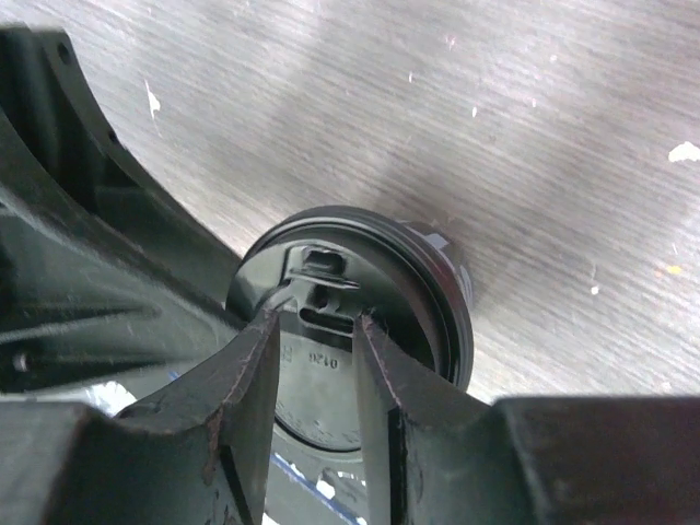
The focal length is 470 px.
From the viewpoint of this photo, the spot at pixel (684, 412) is 35 mm away.
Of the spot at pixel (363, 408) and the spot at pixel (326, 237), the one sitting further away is the spot at pixel (326, 237).
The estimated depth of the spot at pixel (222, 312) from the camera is 158 mm.
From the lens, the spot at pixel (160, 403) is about 78 mm away.
